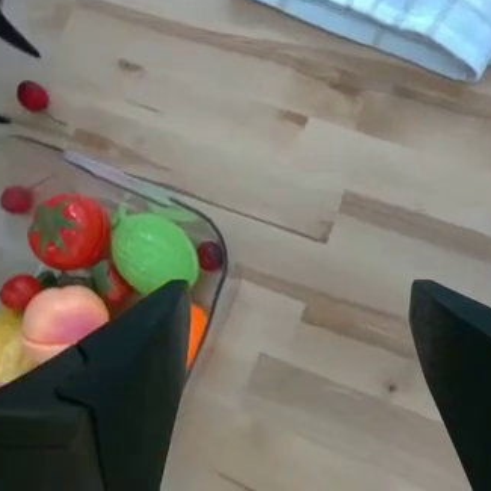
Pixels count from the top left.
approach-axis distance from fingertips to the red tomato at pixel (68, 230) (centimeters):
21
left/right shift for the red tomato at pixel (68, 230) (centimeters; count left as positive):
14
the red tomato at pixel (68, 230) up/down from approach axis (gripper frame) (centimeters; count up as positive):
-7
